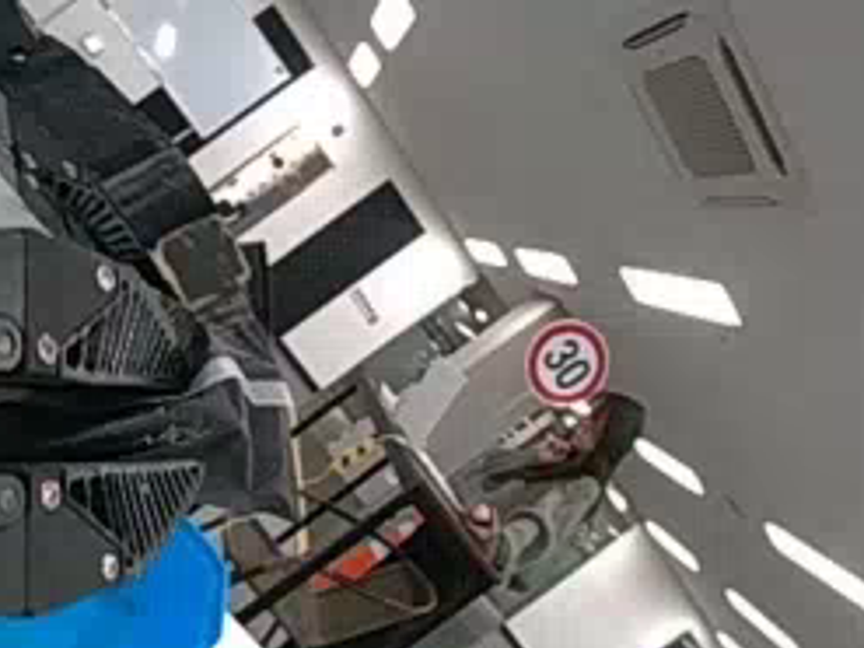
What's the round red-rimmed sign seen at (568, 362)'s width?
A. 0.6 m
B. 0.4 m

B.

